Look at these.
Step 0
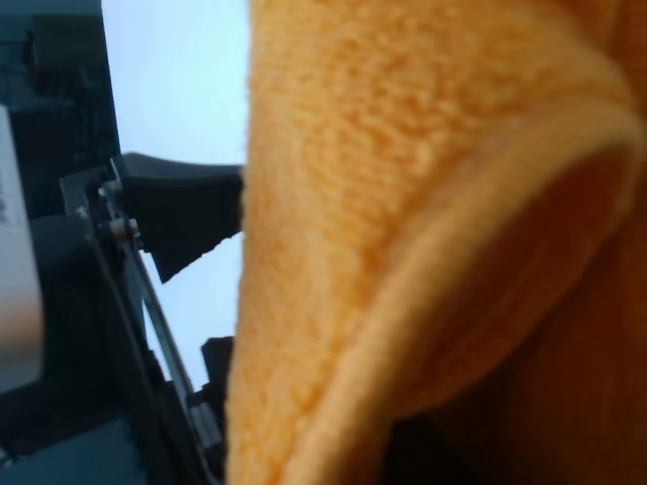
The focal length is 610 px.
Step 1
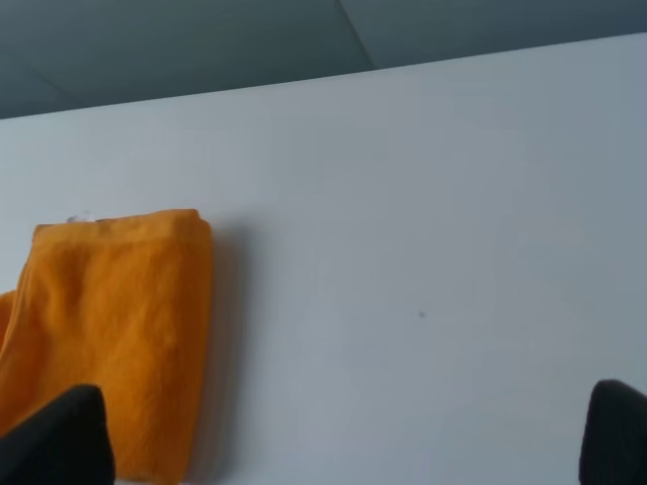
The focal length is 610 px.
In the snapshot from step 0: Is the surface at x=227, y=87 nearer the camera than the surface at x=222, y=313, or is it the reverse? The surface at x=227, y=87.
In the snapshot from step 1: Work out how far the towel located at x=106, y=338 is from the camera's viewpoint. 43.6 cm.
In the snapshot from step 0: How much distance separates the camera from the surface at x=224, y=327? 36.8 cm.
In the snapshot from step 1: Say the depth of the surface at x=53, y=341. 45.4 cm.
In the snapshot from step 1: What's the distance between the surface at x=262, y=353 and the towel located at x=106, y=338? 11.0 cm.
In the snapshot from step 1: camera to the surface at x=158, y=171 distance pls 52.3 cm.
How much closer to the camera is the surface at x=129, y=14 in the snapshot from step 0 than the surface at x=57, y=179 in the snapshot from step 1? 18.2 cm.
